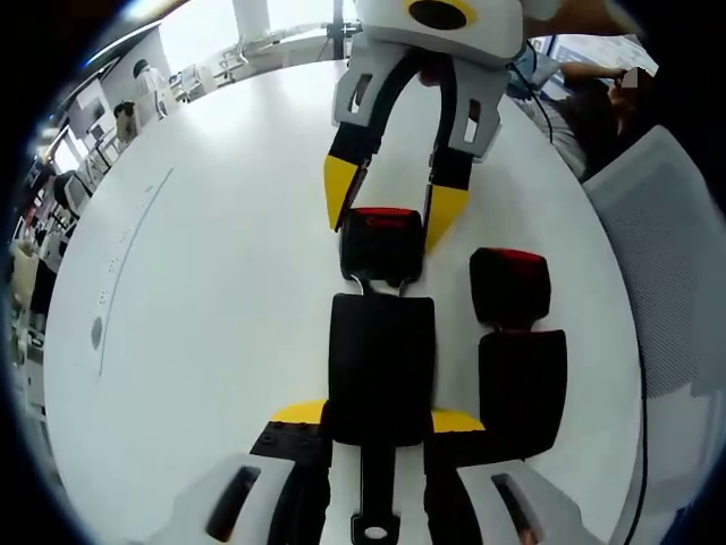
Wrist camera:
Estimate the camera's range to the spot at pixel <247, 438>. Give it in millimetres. About 112 mm.
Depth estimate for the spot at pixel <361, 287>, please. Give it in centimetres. About 14.7 cm.
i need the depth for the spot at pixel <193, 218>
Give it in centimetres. It's 17.6 cm away.
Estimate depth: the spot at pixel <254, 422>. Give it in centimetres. It's about 11.7 cm away.
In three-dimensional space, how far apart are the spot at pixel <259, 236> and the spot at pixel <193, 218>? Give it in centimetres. They're about 9.2 cm apart.
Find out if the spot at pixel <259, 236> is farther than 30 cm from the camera no
